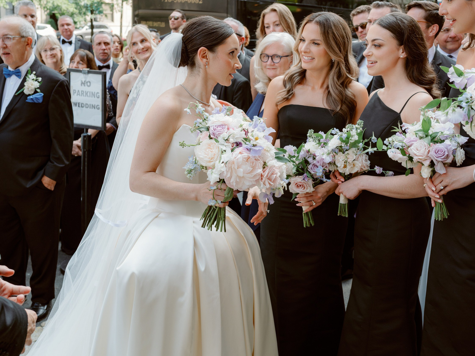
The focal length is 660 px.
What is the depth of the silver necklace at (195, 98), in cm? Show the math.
Edges: (181, 85), (209, 106)
Physical size ≈ 11.2 cm
Size in pixels = √((209 - 181)² + (106 - 85)²) = 35 px
Depth = focal length · physical size / size in pixels = 660 · 11.2 / 35 = 211.2 cm
